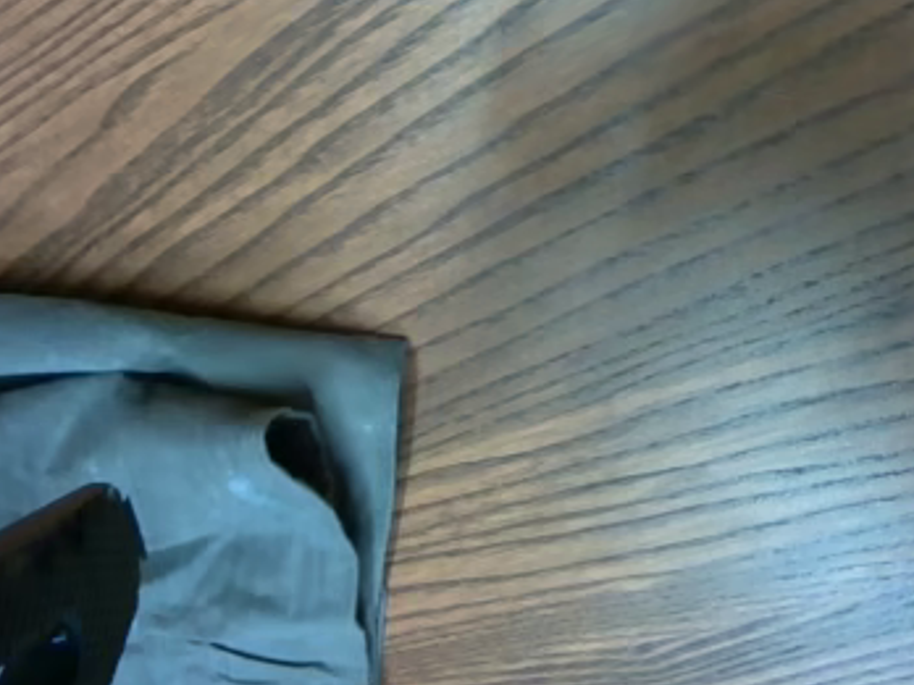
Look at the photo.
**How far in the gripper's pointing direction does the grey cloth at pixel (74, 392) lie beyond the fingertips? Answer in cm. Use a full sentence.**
The along-axis distance from the fingertips to the grey cloth works out to 11.2 cm.

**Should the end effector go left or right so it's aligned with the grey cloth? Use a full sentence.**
The side of the gripper that the grey cloth is on is the left.

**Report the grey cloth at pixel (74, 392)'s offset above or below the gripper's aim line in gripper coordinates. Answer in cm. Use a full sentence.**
The gripper's vertical error to the grey cloth at pixel (74, 392), expressed in its own frame, is 6.3 cm down.

